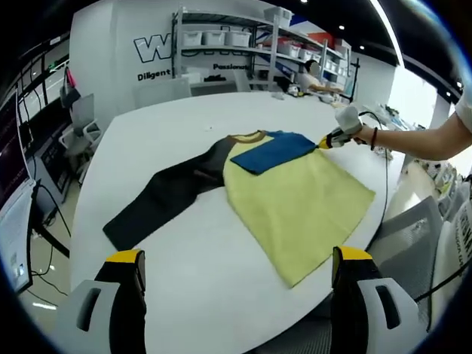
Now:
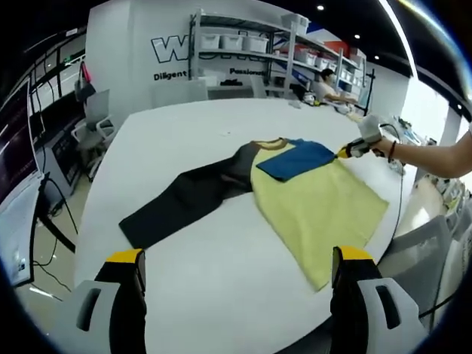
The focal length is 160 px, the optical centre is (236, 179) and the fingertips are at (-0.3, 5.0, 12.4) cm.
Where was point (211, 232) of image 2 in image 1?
[185, 229]
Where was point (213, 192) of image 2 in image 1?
[186, 189]
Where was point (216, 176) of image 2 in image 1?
[189, 173]
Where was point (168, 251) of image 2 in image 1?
[150, 252]
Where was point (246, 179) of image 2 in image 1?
[218, 174]
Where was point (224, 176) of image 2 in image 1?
[197, 172]
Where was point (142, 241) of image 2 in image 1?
[125, 244]
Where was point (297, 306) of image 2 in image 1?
[272, 303]
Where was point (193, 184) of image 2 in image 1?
[167, 182]
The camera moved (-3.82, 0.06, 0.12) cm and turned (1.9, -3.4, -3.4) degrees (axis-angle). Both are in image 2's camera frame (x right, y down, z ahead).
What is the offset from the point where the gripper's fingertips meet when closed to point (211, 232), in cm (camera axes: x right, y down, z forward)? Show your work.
Match in image 1: (185, 229)
Lens distortion: too large to triangulate
Depth by eye ~ 26.2 cm
Right of the camera ~ -4.3 cm
Down from the camera ~ 9.1 cm
From the fingertips = (right, down, depth) - fingertips = (-4.3, 9.1, 26.2) - (-0.3, 5.0, 12.4) = (-4.0, 4.1, 13.8) cm
Between the fingers? no
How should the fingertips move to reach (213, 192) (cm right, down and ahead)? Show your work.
Match in image 1: (186, 189)
Lens distortion: small
Corrected for the turn = (186, 189) rotated by (-1.9, 3.4, 3.4) degrees = (195, 191)
Disparity in x = 195 - 213 = -18 px
Pixels from centre = 195 - 236 = -41 px
Depth = (focal length * move right - pixels from centre * move ahead) / disparity = (160 * (-3.82) - (-41) * 0.12) / (-18) = (-611.2 - (-4.92)) / (-18) = -606.28 / (-18) = 33.7 cm
Right of the camera ~ -5.0 cm
Down from the camera ~ 2.8 cm
From the fingertips = (right, down, depth) - fingertips = (-5.0, 2.8, 33.7) - (-0.3, 5.0, 12.4) = (-4.7, -2.2, 21.3) cm
Between the fingers? no
